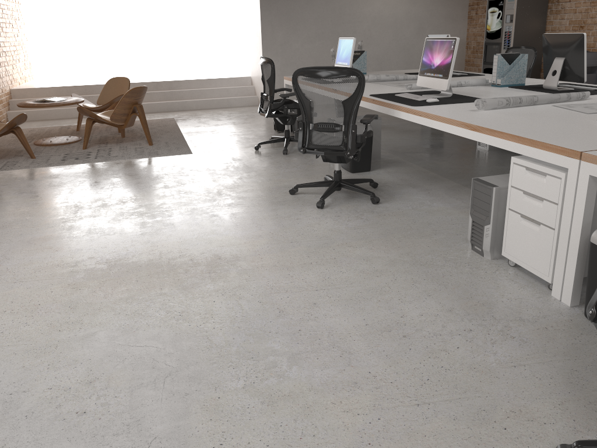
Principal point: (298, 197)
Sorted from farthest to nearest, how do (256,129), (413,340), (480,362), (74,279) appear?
1. (256,129)
2. (74,279)
3. (413,340)
4. (480,362)

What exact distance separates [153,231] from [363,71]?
423 cm

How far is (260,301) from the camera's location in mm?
2694

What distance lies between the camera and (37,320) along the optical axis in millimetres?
2571

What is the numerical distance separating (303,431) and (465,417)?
58cm

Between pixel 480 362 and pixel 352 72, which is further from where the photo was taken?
pixel 352 72

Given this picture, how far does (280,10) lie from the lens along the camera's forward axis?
9.24 m

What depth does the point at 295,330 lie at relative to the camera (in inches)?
95.3

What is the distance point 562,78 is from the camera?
465 centimetres

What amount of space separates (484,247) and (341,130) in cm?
143

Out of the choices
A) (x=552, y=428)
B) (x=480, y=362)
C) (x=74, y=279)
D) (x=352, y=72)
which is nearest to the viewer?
(x=552, y=428)

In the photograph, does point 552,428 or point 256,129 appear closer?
point 552,428

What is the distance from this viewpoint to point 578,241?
2451 mm

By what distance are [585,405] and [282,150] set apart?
15.1ft

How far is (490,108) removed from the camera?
365 centimetres

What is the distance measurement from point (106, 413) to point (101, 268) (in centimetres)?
137

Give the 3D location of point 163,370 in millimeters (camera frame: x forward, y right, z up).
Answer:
(2156, -563, -721)

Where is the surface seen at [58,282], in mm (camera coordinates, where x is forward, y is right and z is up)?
(2969, -1383, -487)

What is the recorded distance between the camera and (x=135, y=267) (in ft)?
10.3

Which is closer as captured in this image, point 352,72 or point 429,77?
point 352,72

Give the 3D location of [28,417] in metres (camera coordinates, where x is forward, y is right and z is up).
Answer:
(1.91, -1.00, -0.81)

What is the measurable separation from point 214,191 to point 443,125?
7.01 feet

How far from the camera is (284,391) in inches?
79.1
